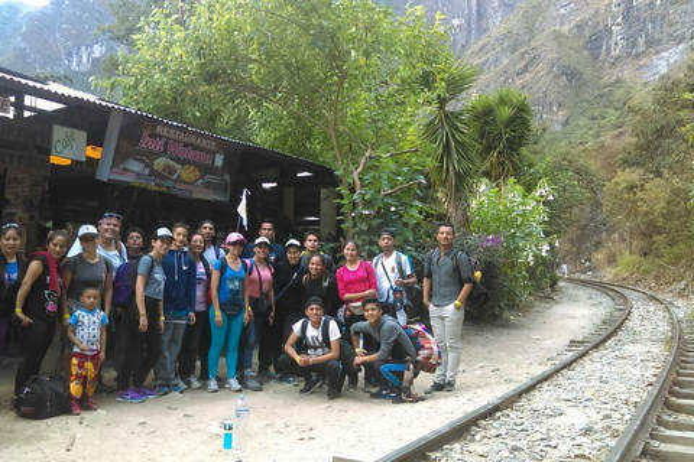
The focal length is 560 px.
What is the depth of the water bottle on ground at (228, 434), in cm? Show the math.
Edges: (228, 419), (228, 450)
Physical span ≈ 23.5 cm
Span in pixels = 450 - 419 = 31 px
Depth = focal length * physical span / span in pixels = 560 * 23.5 / 31 = 424.5 cm
